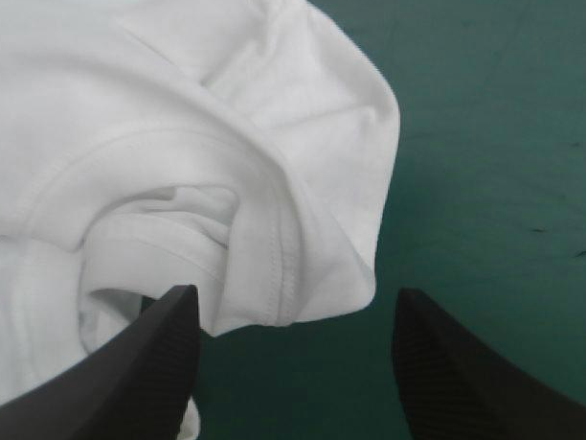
Operator: please estimate depth for point <499, 272>
(1) 28.6cm
(2) 18.4cm
Robot: 2
Operator: Please report the distance between the lens and point <354, 108>.
(1) 46.5cm
(2) 27.8cm
(3) 77.6cm
(4) 16.7cm
Robot: 4
Operator: Which is at less depth: point <498, 52> or point <338, 330>?
(1) point <498, 52>
(2) point <338, 330>
Robot: 1
Operator: What's the distance from my viewpoint to point <283, 248>?
(1) 15.7cm
(2) 3.7cm
(3) 7.6cm
(4) 32.6cm
Robot: 1
Operator: Can you tell if point <362, 179> is more than 37cm away from the camera?
(1) Yes
(2) No
Robot: 2
Operator: How far off is point <15, 337> from whoever took this picture?
(1) 8.7cm
(2) 18.7cm
Robot: 2
